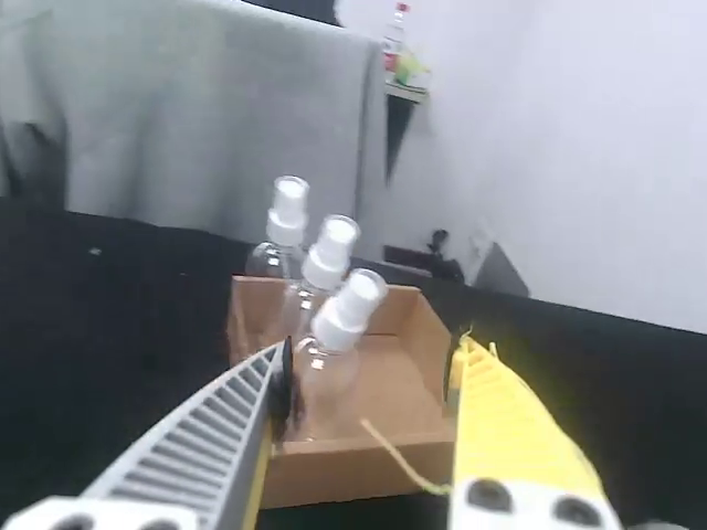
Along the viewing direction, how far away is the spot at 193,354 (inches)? 14.3 inches
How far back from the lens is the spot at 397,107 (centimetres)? 172.5 centimetres
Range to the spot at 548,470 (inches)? 3.3 inches
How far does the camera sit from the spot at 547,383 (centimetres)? 45.5 centimetres
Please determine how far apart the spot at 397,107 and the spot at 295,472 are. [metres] 1.604 metres
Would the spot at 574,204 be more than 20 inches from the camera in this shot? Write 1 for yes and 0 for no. 1
